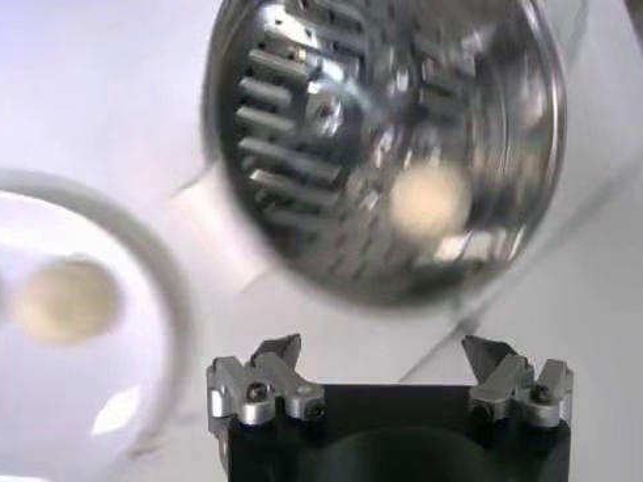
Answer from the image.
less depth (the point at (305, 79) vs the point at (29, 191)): point at (305, 79)
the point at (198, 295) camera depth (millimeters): 503
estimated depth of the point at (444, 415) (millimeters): 144
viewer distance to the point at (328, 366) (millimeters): 554
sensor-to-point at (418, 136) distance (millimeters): 398
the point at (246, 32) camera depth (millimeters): 351
